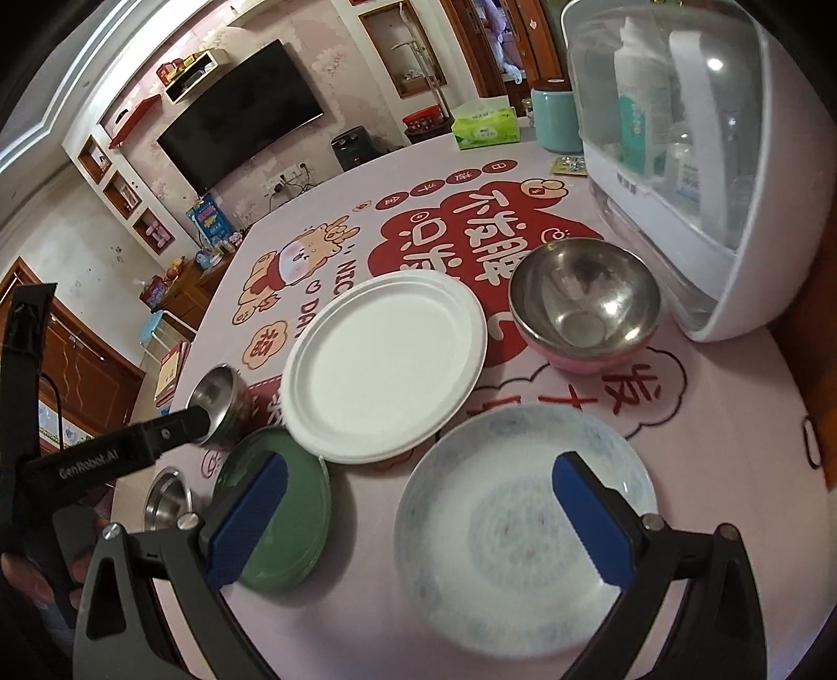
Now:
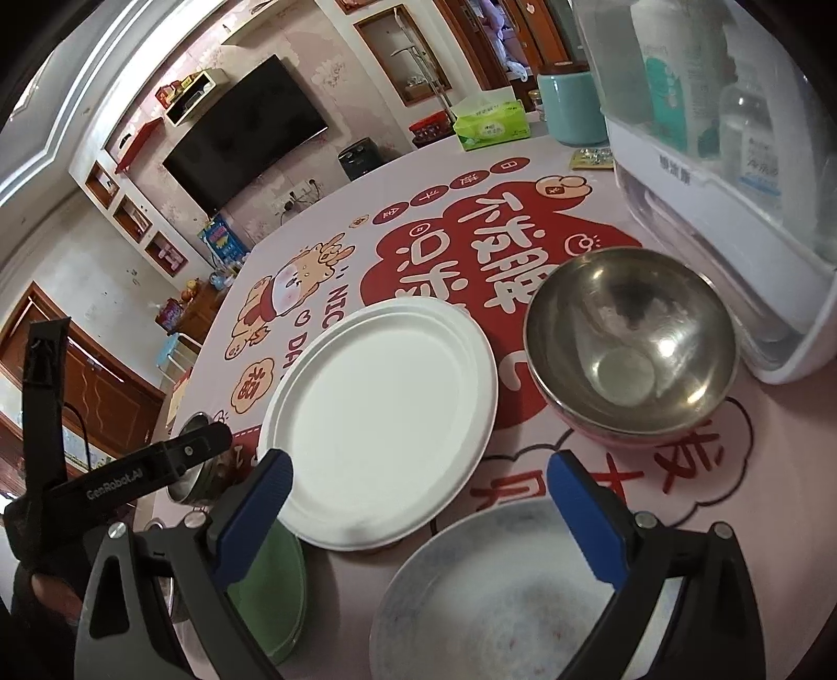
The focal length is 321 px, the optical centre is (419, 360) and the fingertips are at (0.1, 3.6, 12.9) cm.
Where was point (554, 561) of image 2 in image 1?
[535, 458]
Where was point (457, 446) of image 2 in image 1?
[456, 378]
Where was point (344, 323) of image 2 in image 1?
[356, 289]
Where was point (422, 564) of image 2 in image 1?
[433, 463]
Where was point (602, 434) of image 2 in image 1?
[563, 356]
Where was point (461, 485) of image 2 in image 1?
[458, 406]
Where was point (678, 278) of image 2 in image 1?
[620, 259]
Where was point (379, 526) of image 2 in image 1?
[391, 441]
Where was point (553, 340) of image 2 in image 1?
[529, 298]
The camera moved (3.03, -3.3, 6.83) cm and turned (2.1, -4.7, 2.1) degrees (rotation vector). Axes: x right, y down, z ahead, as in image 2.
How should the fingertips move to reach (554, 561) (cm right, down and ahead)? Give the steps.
Match in image 1: (535, 458)
Lens distortion: too large to triangulate
Depth by eye ≈ 14.0 cm
Right of the camera ≈ 7.4 cm
Down from the camera ≈ 11.1 cm
From the fingertips = (right, down, depth) − fingertips = (7.4, 11.1, 14.0) − (0.1, 3.6, 12.9) = (7.3, 7.5, 1.1) cm
Between the fingers? no
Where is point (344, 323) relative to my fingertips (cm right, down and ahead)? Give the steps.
Match in image 1: (356, 289)
Lens distortion: small
With the camera's turn undone = (356, 289) rotated by (-2.1, 4.7, -2.1) degrees = (381, 304)
Shift in x = 381 − 344 = 37 px
Pixels from centre = 381 − 419 = -38 px
Depth = (focal length × move right − pixels from centre × move ahead) ÷ shift = (321 × 3.03 − (-38) × 6.83) ÷ 37 = (972.63 − (-259.54)) ÷ 37 = 1232.17 ÷ 37 = 33.3 cm
Right of the camera ≈ -8.0 cm
Down from the camera ≈ -4.0 cm
From the fingertips = (right, down, depth) − fingertips = (-8.0, -4.0, 33.3) − (0.1, 3.6, 12.9) = (-8.1, -7.6, 20.4) cm
Between the fingers? no
